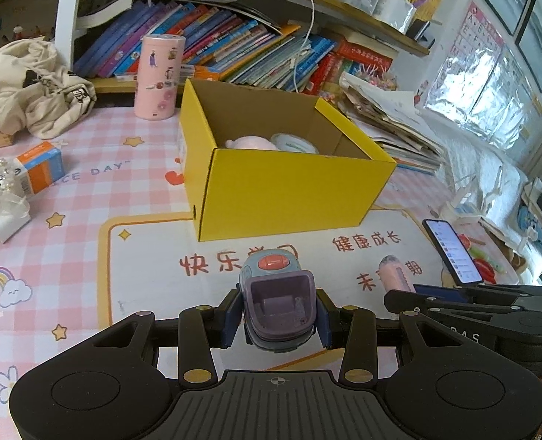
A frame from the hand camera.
Relative to the camera, the spot at <414, 231> sits at a depth of 458 mm.
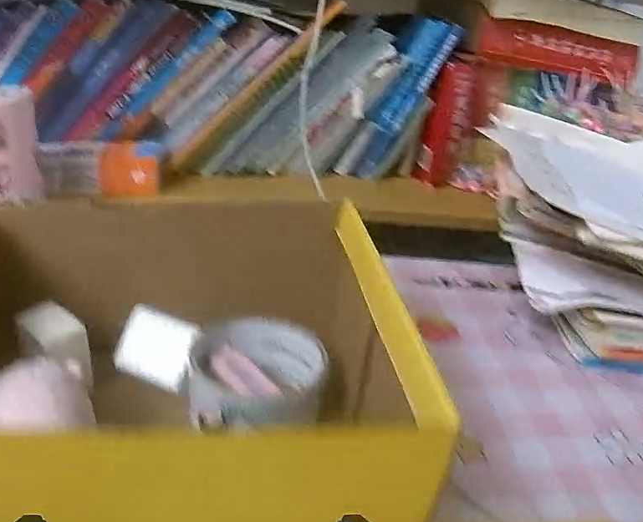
Relative to the camera, the spot at <2, 262> sits at a depth of 379 mm.
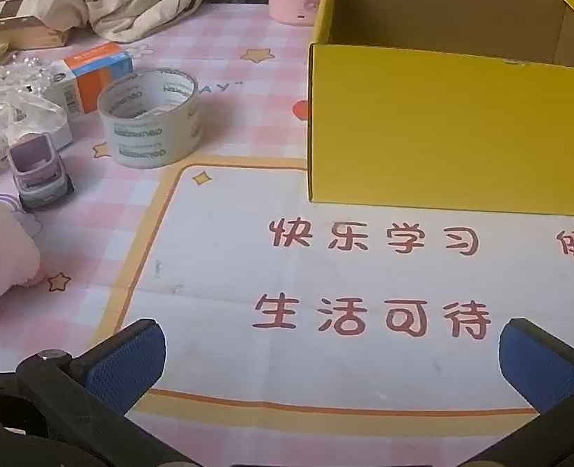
Relative to the camera, the spot at <534, 189> sits at a depth of 335 mm.
